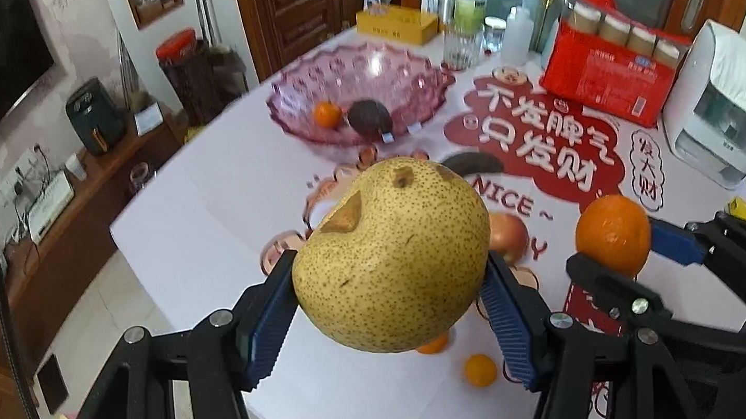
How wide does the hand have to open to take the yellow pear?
5.4 cm.
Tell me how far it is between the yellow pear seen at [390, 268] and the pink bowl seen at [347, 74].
52.7 cm.
